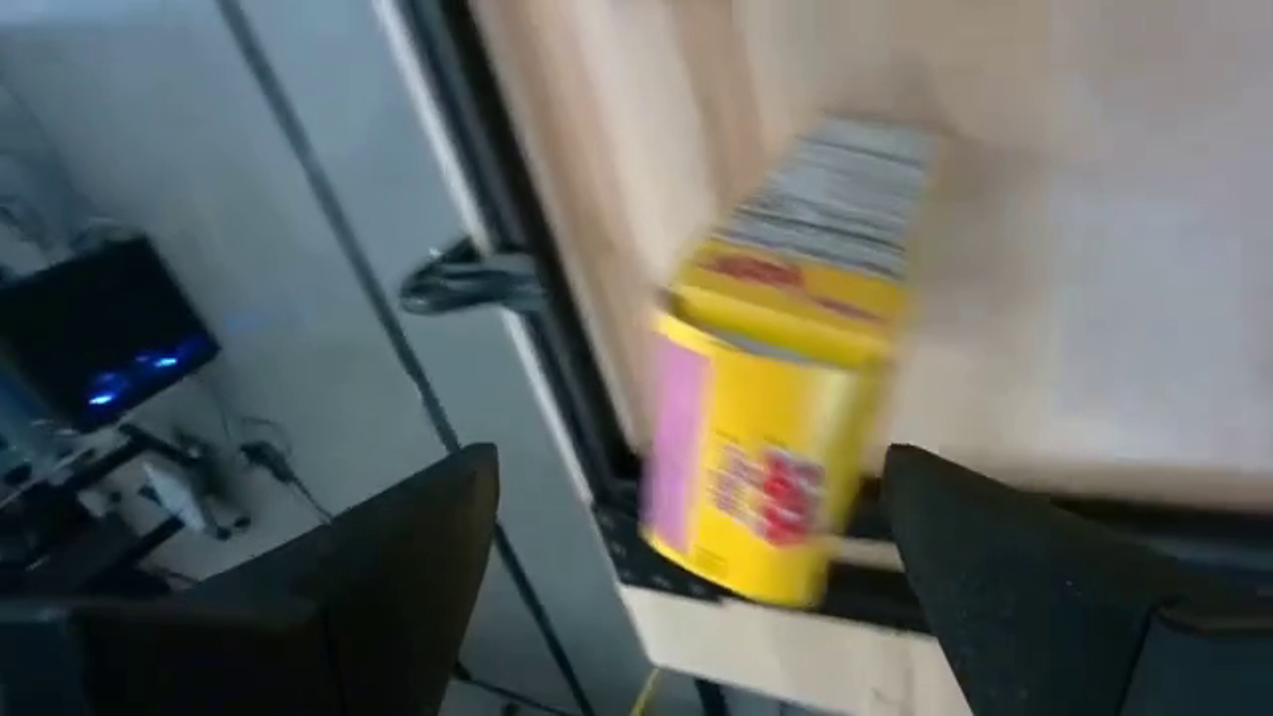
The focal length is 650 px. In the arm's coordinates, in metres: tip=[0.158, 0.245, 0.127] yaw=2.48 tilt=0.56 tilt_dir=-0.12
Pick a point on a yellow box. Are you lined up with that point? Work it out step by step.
Yellow box: at (776, 325)
Spot straight below the gripper: (730, 430)
Offset right in the image ≈ 0.005 m
Offset up in the image ≈ 0.021 m
Image right, in the arm's axes = (cos(yaw), sin(yaw)) = (cos(2.48), sin(2.48)) = (-0.789, 0.614)
Image up, in the arm's axes = (-sin(yaw), cos(yaw)) = (-0.614, -0.789)
Move = offset right × image right + offset up × image up = 0.005 × (-0.789, 0.614) + 0.021 × (-0.614, -0.789) = (-0.017, -0.013) m
Target = tip + move = (0.158, 0.245) + (-0.017, -0.013) = (0.141, 0.232) m
Length of the move = √((-0.017)² + (-0.013)²) = 0.021 m
Lined up (within 0.02 m)? 0.021 ≥ 0.02, so no
